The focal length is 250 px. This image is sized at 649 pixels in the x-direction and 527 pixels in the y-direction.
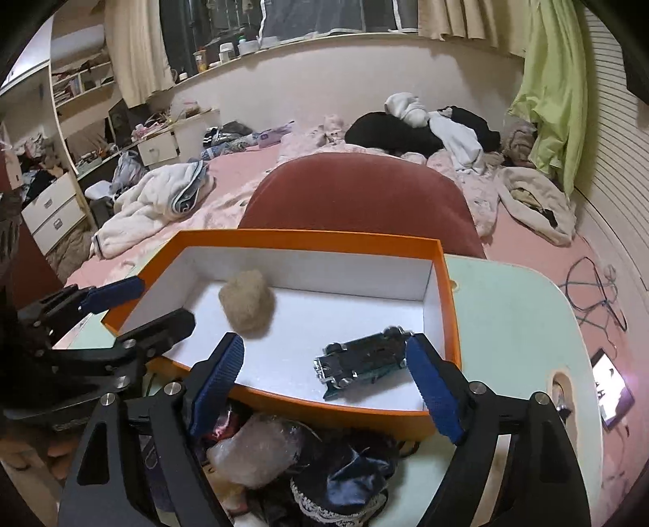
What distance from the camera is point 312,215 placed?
302 millimetres

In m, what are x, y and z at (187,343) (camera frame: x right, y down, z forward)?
(-0.123, 0.063, 0.196)

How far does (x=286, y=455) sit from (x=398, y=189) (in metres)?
0.288

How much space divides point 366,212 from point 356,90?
3.602ft

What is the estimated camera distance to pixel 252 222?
1.075ft

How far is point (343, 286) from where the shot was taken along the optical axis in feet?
0.710

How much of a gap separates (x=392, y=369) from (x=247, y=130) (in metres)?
1.534

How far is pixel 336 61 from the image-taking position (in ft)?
2.983

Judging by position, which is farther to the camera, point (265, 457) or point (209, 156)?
point (209, 156)

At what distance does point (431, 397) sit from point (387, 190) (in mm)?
255

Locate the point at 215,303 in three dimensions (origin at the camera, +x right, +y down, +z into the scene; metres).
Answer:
(-0.107, 0.029, 0.231)

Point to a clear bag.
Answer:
[255,457]

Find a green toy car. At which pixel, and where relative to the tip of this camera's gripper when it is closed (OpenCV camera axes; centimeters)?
(363, 361), offset (2.4, 1.8, 2.0)

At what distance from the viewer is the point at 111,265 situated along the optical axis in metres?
0.598

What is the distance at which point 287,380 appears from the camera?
16.7cm

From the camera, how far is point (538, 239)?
48.1 centimetres

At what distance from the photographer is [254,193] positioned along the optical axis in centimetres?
35.0

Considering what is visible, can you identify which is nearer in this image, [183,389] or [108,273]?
[183,389]

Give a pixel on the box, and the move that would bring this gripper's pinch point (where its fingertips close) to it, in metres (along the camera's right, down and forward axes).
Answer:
(308, 410), offset (-0.007, 0.021, -0.034)

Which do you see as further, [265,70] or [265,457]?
[265,70]
